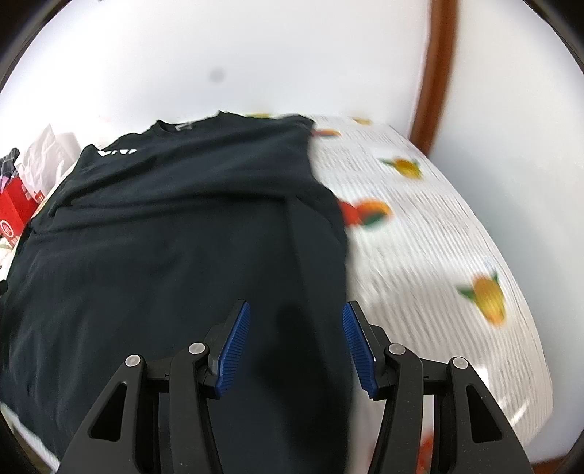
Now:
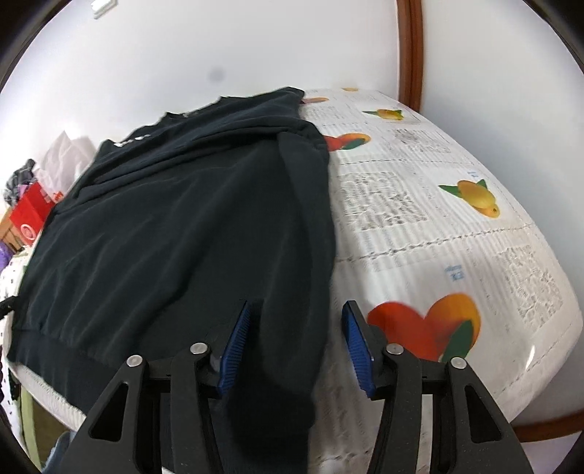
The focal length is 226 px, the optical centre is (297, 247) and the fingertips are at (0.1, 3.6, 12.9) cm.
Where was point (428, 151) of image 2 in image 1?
[447, 232]
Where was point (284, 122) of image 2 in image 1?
[296, 183]
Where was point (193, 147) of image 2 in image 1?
[185, 196]
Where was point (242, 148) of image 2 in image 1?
[243, 206]
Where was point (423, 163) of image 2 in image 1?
[442, 252]
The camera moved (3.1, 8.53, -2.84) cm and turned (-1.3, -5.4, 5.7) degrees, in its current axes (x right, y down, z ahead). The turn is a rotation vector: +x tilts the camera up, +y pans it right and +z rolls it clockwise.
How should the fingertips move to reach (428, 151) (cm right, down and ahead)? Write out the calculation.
Same point in image 1: (447, 232)
Lens distortion: too large to triangulate
Estimated depth: about 24.5 cm
Right of the camera: about 17.5 cm
Down from the camera: about -12.8 cm
From the fingertips = (right, down, depth) - fingertips = (17.5, -12.8, 24.5) - (0.1, 3.6, 12.9) = (17.4, -16.4, 11.6) cm
Between the fingers? no
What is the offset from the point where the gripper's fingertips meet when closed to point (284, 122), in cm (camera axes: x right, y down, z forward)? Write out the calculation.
Same point in image 1: (296, 183)
Lens distortion: too large to triangulate
Estimated depth: about 24.5 cm
Right of the camera: about -1.6 cm
Down from the camera: about -15.2 cm
From the fingertips = (right, down, depth) - fingertips = (-1.6, -15.2, 24.5) - (0.1, 3.6, 12.9) = (-1.7, -18.8, 11.6) cm
Between the fingers? no
